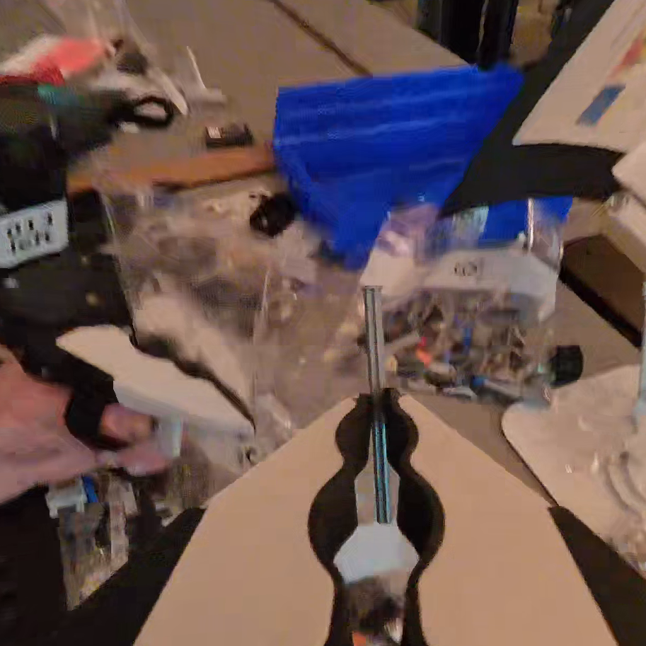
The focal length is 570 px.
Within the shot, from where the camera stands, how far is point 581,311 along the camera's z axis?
1.783ft

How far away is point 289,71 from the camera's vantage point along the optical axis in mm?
932

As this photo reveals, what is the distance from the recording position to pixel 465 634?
0.211 ft

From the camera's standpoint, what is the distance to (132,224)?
0.662m

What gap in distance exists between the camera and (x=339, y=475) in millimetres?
98

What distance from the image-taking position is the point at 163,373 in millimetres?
271

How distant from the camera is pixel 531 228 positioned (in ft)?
1.668
